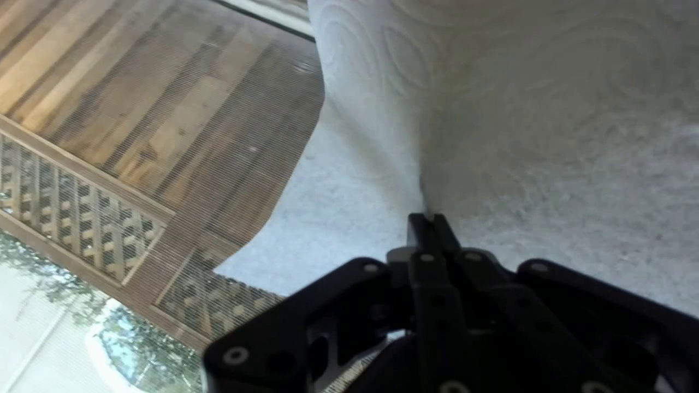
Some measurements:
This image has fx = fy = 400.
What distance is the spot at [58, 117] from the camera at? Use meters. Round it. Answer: 1.92 meters
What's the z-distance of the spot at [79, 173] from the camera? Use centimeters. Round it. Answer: 181 centimeters
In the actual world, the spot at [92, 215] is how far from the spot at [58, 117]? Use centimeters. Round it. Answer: 57 centimeters
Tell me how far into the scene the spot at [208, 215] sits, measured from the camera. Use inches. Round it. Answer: 66 inches
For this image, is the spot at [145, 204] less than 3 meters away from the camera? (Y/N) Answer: Y
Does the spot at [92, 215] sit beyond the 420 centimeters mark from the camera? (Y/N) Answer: N
